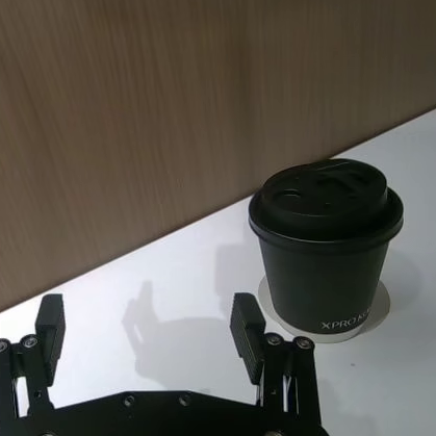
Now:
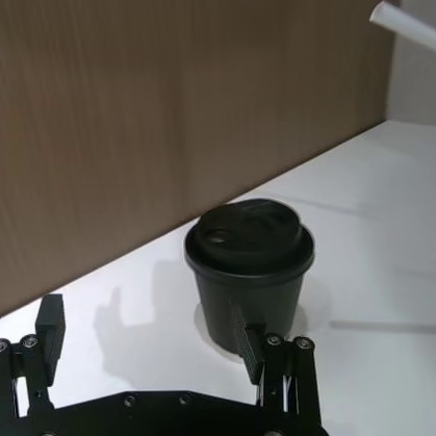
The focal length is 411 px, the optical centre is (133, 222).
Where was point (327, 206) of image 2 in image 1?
hidden
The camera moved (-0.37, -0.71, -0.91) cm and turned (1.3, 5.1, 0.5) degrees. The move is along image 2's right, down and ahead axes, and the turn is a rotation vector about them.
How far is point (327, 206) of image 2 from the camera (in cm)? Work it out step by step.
Same point in image 1: hidden, so can't triangulate
Depth by eye ≈ 46.6 cm
